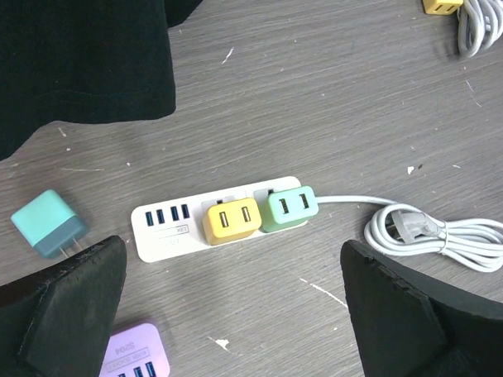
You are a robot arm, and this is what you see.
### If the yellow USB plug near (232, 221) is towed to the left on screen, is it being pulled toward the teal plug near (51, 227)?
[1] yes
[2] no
1

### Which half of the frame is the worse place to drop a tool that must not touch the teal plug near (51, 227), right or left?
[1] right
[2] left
2

